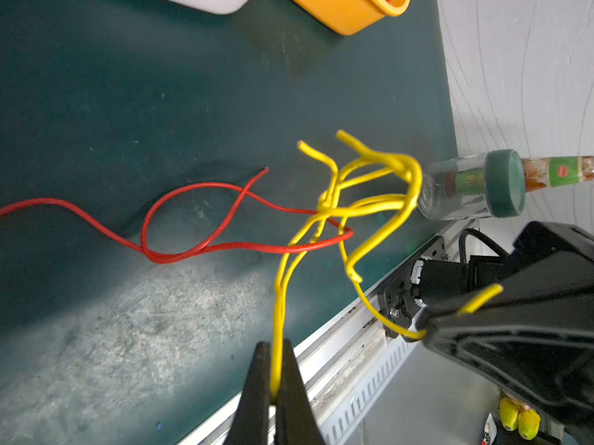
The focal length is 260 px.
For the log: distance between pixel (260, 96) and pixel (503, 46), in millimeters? Roughly 524 mm in a straight line.
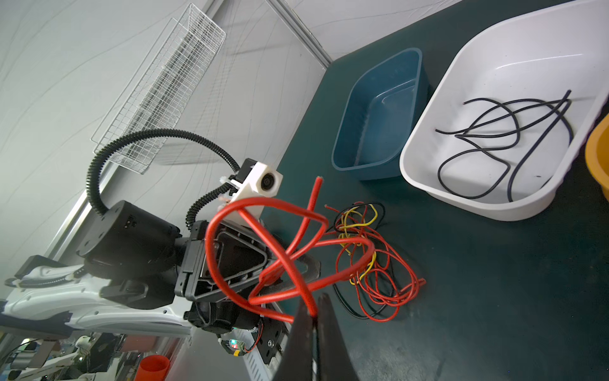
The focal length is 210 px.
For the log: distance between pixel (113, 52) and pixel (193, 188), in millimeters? Roughly 364 mm in a straight line.
